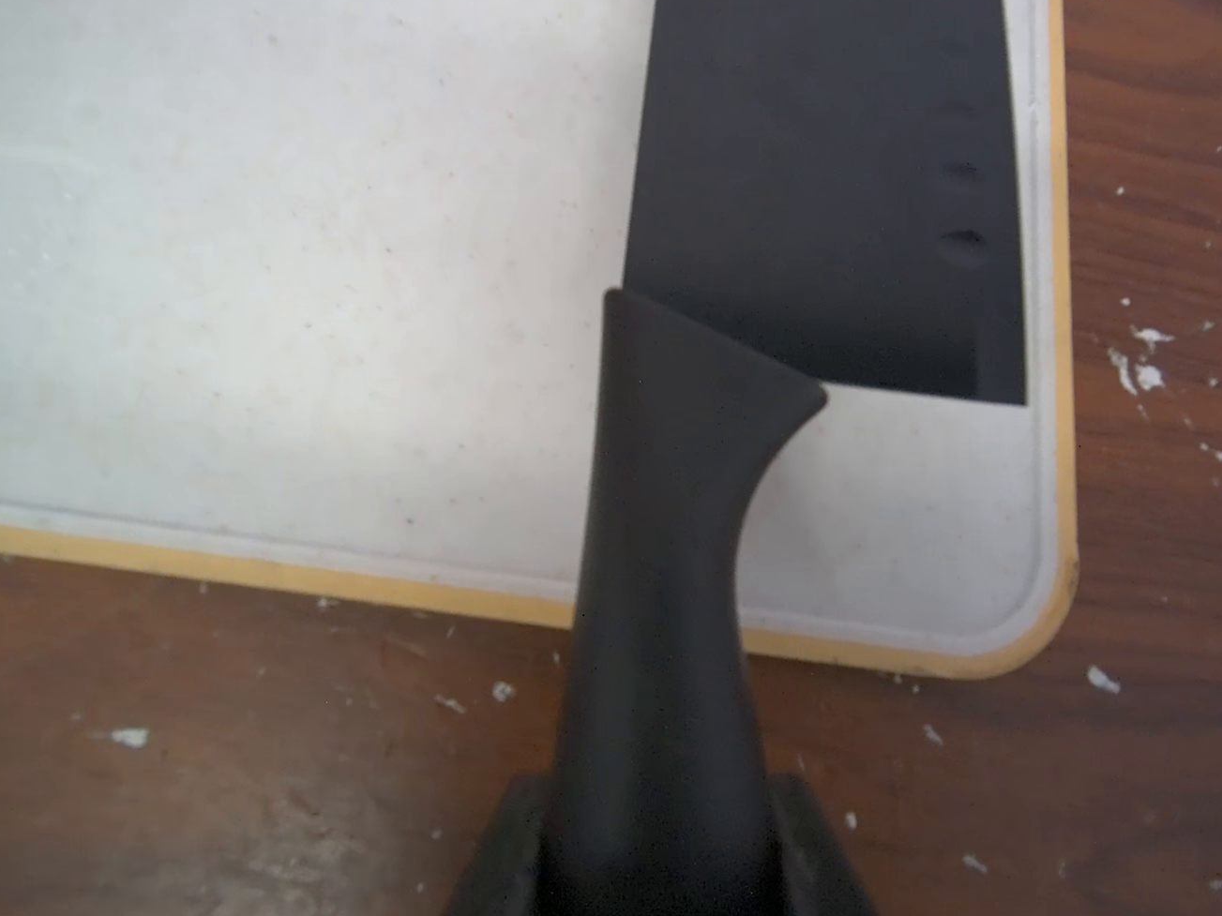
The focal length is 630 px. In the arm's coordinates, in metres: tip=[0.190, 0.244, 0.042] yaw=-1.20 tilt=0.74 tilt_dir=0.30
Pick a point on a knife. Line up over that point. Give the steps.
Knife: pixel (820, 110)
Spot straight below the gripper: (617, 752)
Error right in the picture ≈ 0.043 m
Error up in the picture ≈ 0.128 m
Picture right, in the arm's axes = (cos(yaw), sin(yaw)) = (cos(-1.20), sin(-1.20)) = (0.362, -0.932)
Picture up, in the arm's axes = (-sin(yaw), cos(yaw)) = (0.932, 0.362)
Move = error right × picture right + error up × picture up = 0.043 × (0.362, -0.932) + 0.128 × (0.932, 0.362) = (0.135, 0.006) m
Goal = tip + move = (0.190, 0.244) + (0.135, 0.006) = (0.325, 0.250) m
Length of the move = √(0.135² + 0.006²) = 0.135 m
Already lined up (within 0.02 m)? 0.135 ≥ 0.02, so no
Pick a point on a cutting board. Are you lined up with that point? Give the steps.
Cutting board: pixel (254, 188)
Spot straight below the gripper: (617, 752)
Error right in the picture ≈ -0.082 m
Error up in the picture ≈ 0.107 m
Picture right, in the arm's axes = (cos(yaw), sin(yaw)) = (cos(-1.20), sin(-1.20)) = (0.362, -0.932)
Picture up, in the arm's axes = (-sin(yaw), cos(yaw)) = (0.932, 0.362)
Move = error right × picture right + error up × picture up = -0.082 × (0.362, -0.932) + 0.107 × (0.932, 0.362) = (0.070, 0.115) m
Goal = tip + move = (0.190, 0.244) + (0.070, 0.115) = (0.260, 0.359) m
Length of the move = √(0.070² + 0.115²) = 0.135 m
Lined up (within 0.02 m)? 0.135 ≥ 0.02, so no
